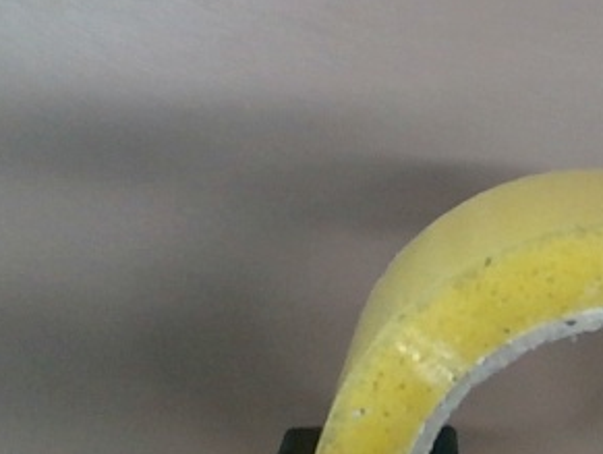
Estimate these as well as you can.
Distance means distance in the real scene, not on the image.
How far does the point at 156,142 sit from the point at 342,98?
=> ~0.075 m
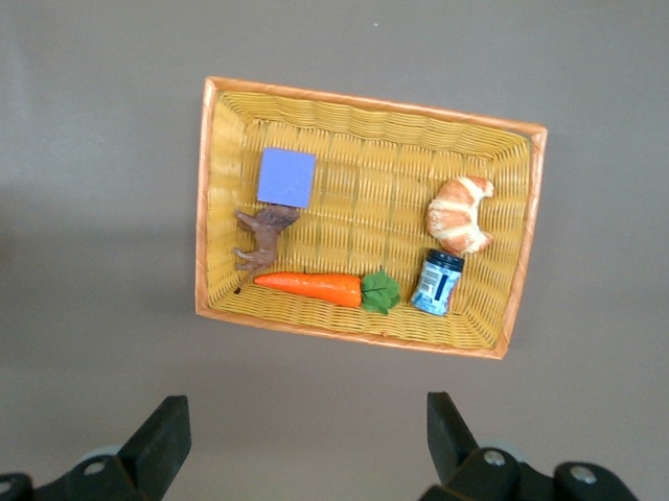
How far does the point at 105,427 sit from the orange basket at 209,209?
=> ~0.385 m
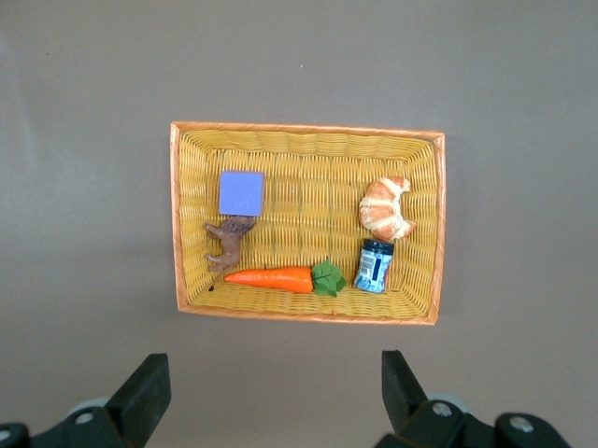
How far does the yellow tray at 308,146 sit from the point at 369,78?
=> ~0.149 m
